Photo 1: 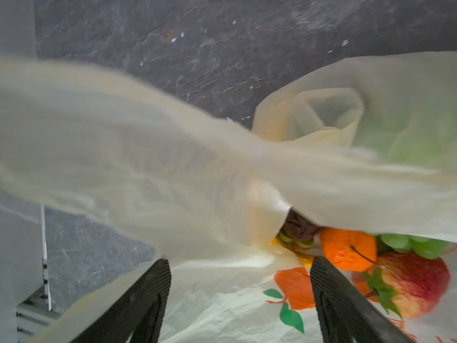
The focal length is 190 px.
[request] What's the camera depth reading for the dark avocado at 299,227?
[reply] 7.3 inches.
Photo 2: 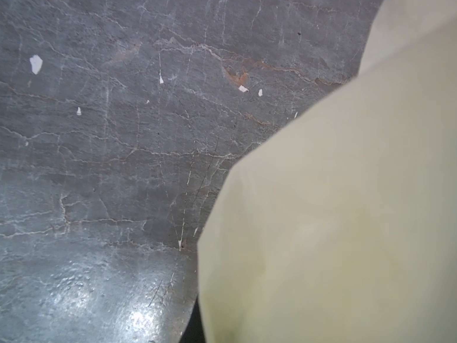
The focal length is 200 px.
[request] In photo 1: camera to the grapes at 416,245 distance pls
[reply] 6.4 inches.
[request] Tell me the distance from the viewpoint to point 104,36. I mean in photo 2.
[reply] 4.8 inches.
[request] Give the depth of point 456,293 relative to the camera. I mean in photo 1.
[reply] 7.5 inches.
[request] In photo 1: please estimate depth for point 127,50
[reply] 11.2 inches.
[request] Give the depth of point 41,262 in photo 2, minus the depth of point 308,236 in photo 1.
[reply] -3.1 inches.
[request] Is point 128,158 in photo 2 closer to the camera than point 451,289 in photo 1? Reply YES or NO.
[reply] YES.
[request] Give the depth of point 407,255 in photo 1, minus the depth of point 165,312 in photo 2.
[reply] 1.9 inches.
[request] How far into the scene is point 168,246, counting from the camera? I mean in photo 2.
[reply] 5.1 inches.
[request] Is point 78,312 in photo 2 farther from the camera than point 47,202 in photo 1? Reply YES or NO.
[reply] NO.
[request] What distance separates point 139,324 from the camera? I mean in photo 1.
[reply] 3.2 inches.
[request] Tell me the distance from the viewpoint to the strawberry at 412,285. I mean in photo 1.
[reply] 6.4 inches.
